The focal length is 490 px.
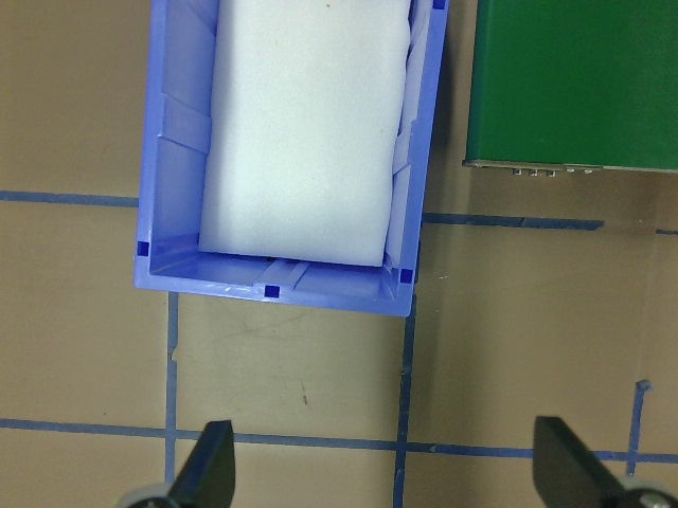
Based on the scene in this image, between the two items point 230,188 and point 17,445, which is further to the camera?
point 17,445

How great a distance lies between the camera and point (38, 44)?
1.564 feet

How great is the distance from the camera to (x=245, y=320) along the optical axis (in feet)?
1.65

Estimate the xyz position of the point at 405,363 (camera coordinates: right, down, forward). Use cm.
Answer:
(6.4, 11.2, 50.4)

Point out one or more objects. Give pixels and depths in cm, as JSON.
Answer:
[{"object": "bin", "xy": [287, 149], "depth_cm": 45.0}]

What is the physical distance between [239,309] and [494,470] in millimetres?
315

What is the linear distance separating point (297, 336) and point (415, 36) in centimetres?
30.4

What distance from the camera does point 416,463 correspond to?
1.692 ft

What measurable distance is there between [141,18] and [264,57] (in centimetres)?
13.7

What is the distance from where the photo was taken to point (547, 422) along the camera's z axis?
0.13m

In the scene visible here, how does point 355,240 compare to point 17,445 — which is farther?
point 17,445

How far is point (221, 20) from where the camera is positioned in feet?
1.44

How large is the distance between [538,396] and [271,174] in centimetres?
35.0

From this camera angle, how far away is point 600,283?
1.605 feet

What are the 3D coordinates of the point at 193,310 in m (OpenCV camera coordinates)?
(-0.154, 0.058, 0.503)

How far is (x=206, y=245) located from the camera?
461 millimetres

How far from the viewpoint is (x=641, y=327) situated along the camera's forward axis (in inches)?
19.42
